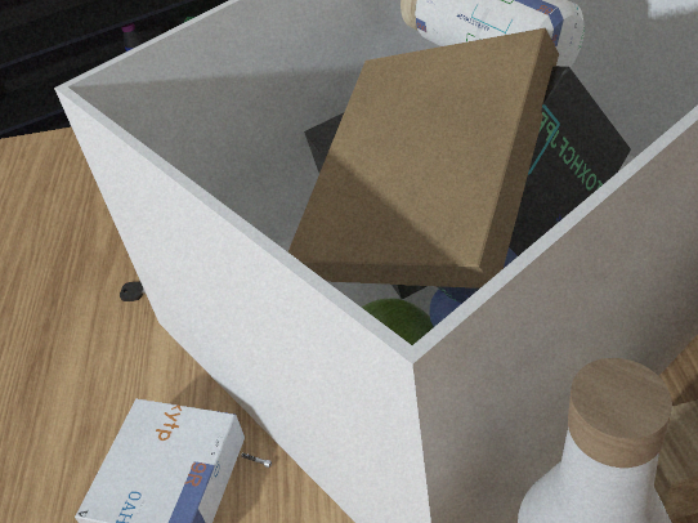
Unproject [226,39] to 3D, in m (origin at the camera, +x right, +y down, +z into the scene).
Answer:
(-0.084, -0.151, 0.514)

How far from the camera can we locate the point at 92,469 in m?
0.525

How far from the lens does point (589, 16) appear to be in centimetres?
62.2

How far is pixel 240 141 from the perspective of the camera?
0.567 metres

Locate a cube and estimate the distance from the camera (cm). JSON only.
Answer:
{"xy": [697, 463], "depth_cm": 42.9}

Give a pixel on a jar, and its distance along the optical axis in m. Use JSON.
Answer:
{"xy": [484, 5], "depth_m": 0.508}

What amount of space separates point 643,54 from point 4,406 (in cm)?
55.8

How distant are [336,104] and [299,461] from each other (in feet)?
0.921

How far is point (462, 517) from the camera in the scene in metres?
0.391

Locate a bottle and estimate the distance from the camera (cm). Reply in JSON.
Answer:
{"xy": [602, 495], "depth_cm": 26.4}

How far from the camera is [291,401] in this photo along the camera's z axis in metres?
0.435

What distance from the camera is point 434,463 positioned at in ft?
1.101

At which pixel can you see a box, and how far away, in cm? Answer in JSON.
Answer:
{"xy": [429, 165], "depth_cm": 39.2}

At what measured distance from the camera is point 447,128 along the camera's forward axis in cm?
39.9

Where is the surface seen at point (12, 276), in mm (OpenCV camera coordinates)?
(-295, 13, 671)

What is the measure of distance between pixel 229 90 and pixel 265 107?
0.126 feet

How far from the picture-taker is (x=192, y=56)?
19.77 inches
